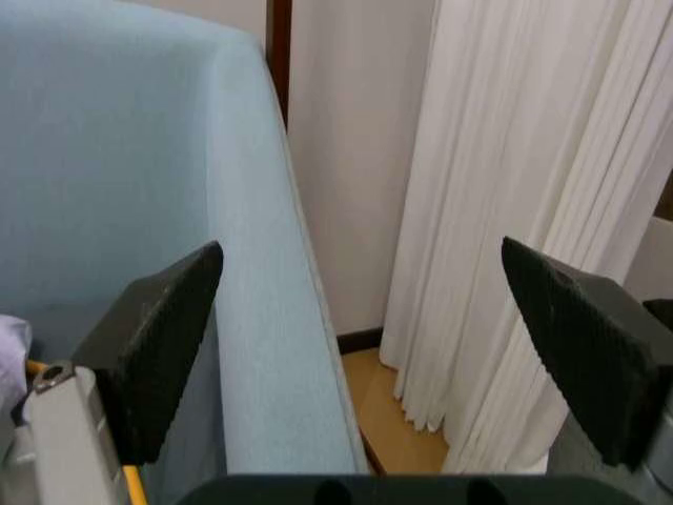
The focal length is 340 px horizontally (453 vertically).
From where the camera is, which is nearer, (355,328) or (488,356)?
(488,356)

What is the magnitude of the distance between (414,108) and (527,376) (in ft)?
1.869

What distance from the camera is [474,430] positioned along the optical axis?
803 mm

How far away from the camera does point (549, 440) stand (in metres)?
0.756

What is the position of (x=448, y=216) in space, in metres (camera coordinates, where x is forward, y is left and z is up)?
(0.782, -0.268, 0.066)

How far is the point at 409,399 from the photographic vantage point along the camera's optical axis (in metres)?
0.966

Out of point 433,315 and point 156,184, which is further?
point 433,315

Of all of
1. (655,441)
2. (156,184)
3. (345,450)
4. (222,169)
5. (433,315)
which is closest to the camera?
(655,441)

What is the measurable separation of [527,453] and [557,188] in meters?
0.485

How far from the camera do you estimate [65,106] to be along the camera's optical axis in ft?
1.724

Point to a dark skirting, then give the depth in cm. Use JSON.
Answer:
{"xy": [358, 339], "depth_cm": 112.1}

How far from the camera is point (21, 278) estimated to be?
0.568 meters

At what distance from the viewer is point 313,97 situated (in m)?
0.830

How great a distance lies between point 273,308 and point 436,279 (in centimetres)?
60.4

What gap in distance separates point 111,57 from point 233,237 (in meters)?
0.360

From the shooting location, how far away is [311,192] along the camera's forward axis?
35.77 inches

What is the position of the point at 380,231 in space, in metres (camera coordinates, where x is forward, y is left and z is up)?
(1.029, -0.145, 0.050)

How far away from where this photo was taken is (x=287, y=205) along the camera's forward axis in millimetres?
399
